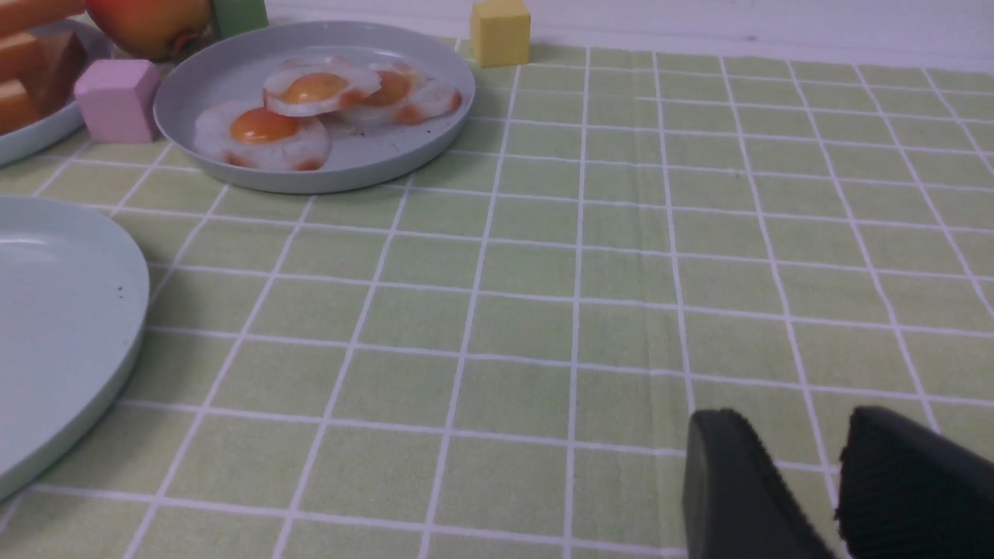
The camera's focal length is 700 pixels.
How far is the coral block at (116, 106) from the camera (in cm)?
39.6
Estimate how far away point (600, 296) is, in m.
0.326
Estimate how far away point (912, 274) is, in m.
0.342
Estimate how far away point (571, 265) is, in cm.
34.2
